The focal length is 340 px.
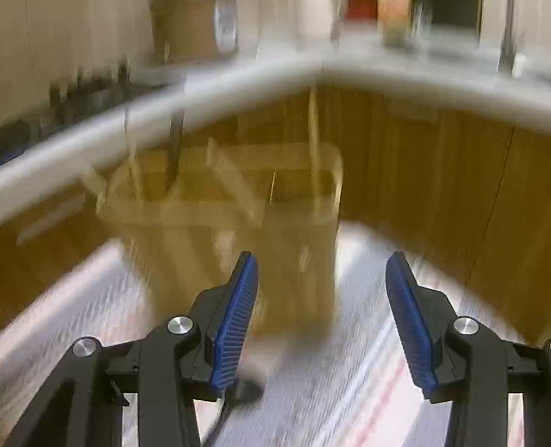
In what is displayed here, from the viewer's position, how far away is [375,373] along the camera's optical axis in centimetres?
25.8

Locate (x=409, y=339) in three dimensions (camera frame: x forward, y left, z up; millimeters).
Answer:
(86, -37, -34)

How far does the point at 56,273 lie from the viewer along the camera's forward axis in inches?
19.51

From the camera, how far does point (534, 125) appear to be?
0.52 metres

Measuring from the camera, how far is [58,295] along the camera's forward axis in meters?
0.37

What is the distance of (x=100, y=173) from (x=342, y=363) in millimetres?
457

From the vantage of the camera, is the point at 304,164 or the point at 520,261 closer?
the point at 304,164

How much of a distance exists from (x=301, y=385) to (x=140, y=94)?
657 mm

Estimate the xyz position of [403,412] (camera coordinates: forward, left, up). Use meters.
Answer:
(0.226, -0.096, -0.158)

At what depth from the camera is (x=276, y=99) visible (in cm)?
72.7

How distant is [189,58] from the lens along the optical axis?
79.3 cm

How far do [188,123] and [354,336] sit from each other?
1.527ft

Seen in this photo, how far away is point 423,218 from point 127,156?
2.459 feet

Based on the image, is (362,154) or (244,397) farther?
(362,154)

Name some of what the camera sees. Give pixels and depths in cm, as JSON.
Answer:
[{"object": "striped cloth", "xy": [353, 383], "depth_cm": 25.5}]

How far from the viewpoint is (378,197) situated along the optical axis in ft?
3.06

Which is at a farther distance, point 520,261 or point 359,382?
point 520,261

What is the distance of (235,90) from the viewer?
62.5 cm
